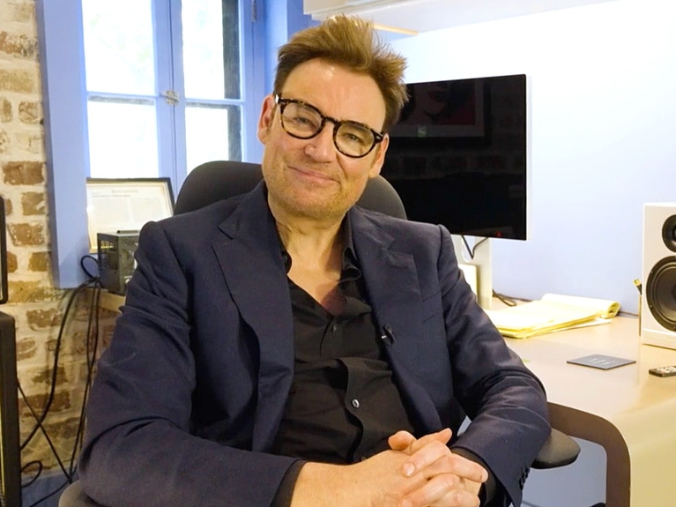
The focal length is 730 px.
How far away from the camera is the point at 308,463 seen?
1067 mm

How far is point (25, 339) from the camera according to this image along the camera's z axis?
7.34 feet

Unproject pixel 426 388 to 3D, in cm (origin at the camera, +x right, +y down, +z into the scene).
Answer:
(16, 25, 137)

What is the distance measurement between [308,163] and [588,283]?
3.86 ft

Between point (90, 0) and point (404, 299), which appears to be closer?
point (404, 299)

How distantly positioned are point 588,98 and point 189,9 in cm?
157

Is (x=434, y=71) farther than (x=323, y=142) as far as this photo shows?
Yes

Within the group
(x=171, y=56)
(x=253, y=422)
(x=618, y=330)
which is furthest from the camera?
(x=171, y=56)

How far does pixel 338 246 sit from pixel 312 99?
0.99ft

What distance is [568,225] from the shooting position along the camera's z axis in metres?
2.19

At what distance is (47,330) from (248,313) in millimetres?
1285

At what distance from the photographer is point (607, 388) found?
1380mm

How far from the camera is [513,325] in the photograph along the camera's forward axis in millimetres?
1819

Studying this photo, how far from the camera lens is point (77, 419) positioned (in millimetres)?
2367

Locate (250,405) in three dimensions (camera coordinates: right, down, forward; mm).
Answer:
(-147, 255, 1230)

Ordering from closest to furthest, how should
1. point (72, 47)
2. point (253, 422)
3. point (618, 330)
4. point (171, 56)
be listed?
point (253, 422) < point (618, 330) < point (72, 47) < point (171, 56)

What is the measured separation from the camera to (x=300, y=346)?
4.28 feet

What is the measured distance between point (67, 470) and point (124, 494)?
4.87 feet

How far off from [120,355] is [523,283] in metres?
1.50

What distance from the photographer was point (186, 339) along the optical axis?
4.01 feet

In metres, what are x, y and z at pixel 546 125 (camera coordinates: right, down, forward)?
(0.64, -0.39, 2.23)

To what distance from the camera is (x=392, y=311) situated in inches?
53.9

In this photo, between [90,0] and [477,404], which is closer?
[477,404]
